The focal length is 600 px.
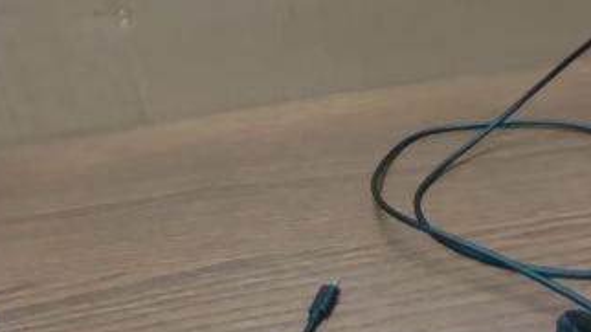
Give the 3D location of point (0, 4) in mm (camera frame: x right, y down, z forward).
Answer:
(-305, -167, 587)

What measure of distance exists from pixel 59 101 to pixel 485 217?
46.1 centimetres

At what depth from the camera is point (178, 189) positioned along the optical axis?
511 mm

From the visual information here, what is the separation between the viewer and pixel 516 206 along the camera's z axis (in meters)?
0.422

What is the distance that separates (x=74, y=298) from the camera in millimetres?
407

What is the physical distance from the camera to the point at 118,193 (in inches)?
20.53

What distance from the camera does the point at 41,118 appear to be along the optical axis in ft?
2.126

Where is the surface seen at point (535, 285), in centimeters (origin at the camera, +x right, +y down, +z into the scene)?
(13.8, 6.8, 35.7)

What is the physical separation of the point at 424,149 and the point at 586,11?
9.75 inches

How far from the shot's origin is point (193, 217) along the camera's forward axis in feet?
1.545

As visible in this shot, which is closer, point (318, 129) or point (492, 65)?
point (318, 129)

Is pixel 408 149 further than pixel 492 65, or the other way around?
pixel 492 65

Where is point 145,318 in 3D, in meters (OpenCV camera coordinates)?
(-0.095, 0.096, 0.379)

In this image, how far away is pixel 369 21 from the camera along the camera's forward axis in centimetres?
60.1

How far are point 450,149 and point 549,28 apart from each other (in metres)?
0.209

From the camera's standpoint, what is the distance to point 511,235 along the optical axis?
39.6cm

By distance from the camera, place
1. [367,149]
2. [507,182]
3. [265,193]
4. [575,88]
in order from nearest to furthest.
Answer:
[507,182] → [265,193] → [367,149] → [575,88]

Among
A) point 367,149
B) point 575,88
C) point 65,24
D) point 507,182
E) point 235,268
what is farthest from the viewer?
point 65,24

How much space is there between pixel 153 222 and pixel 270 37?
0.785 feet

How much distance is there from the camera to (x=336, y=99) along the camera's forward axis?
2.031 feet

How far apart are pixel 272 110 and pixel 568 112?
27.8 centimetres

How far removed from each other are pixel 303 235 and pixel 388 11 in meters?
0.277

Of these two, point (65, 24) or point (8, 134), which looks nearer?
point (65, 24)
